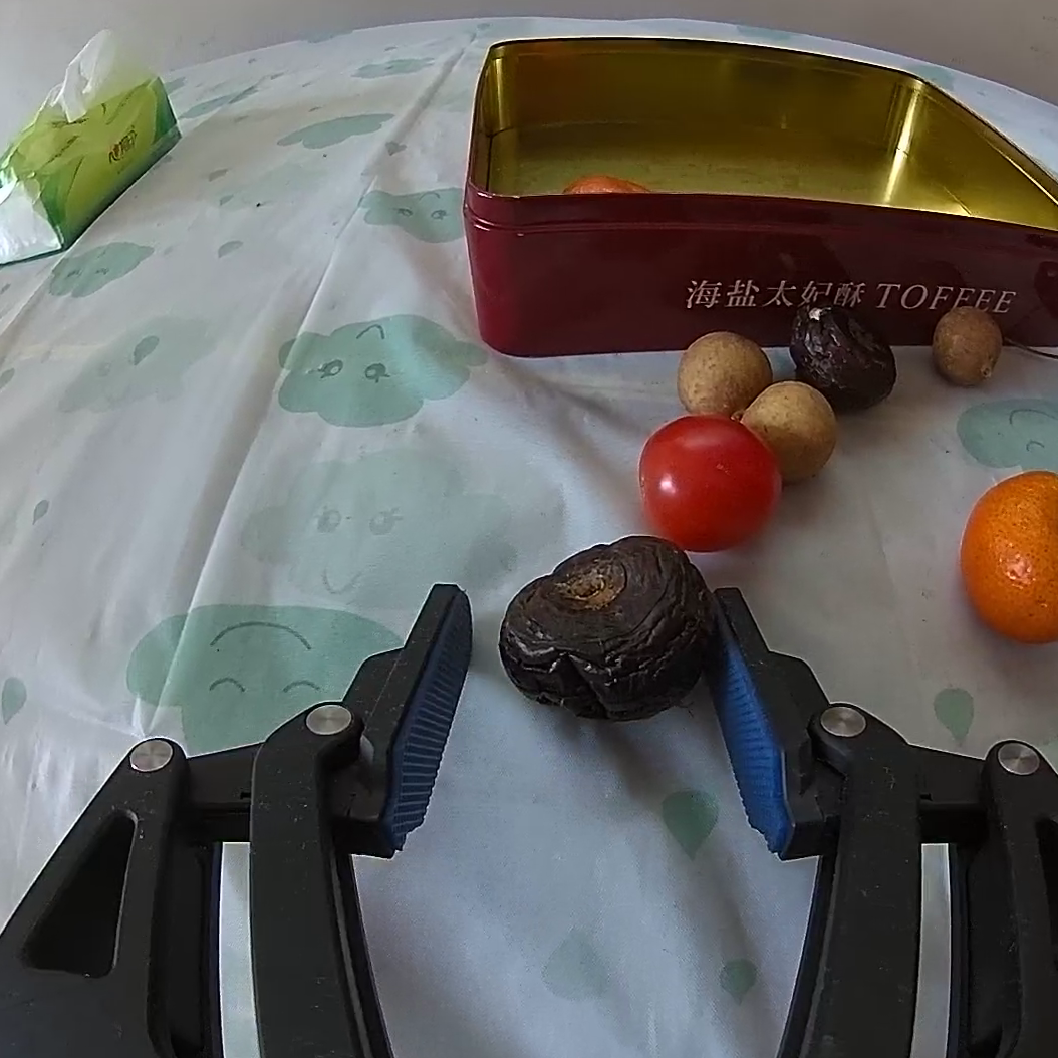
Looking at this photo directly, which side of the picture is the green tissue pack on, left or right? Return JSON.
Answer:
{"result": "left"}
Seen from the reverse side of a transparent slide of this photo, which side of the red tomato at <711, 483> is the green tissue pack on: left or right? Return JSON.
Answer:
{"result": "right"}
Suppose someone insists the red tomato at <711, 483> is not closer to the camera than the green tissue pack. Are they wrong or right? Return JSON.
Answer:
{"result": "wrong"}
